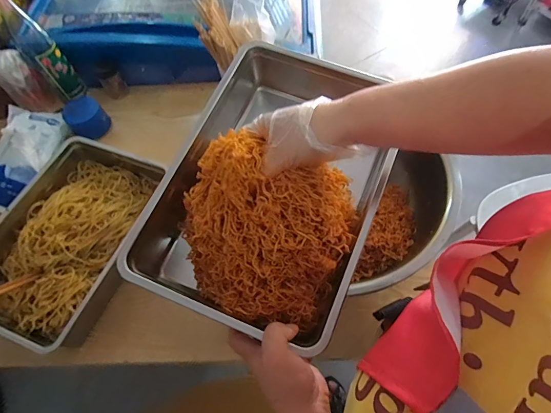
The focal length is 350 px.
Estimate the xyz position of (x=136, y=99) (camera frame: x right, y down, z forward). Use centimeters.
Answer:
(-31.4, -24.3, 81.9)

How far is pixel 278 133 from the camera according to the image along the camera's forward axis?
0.311 m

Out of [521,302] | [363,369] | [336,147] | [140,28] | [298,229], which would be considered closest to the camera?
[521,302]

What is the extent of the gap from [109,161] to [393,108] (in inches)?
22.88

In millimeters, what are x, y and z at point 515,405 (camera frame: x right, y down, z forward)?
(115, 95, 163)

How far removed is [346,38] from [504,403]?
2019 millimetres

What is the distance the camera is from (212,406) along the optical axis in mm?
1286

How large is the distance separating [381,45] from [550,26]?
0.958 meters

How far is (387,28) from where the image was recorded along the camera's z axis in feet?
7.351

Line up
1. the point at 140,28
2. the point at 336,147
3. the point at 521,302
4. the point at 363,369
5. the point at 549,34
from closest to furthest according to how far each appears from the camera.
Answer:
the point at 521,302, the point at 363,369, the point at 336,147, the point at 140,28, the point at 549,34

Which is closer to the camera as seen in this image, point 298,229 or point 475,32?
point 298,229

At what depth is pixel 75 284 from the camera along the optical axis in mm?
566

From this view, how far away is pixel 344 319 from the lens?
21.13 inches

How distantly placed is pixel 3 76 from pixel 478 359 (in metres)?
0.921

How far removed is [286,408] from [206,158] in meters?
0.236

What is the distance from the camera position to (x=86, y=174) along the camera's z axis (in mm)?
701

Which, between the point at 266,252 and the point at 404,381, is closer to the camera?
the point at 404,381

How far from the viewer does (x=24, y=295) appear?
57.6cm

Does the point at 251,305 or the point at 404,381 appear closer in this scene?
the point at 404,381

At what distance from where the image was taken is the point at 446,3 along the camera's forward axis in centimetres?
211.3

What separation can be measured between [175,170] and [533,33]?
251.9cm

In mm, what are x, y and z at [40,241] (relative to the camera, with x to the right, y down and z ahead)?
(-384, 57, 600)

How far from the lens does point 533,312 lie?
0.578ft
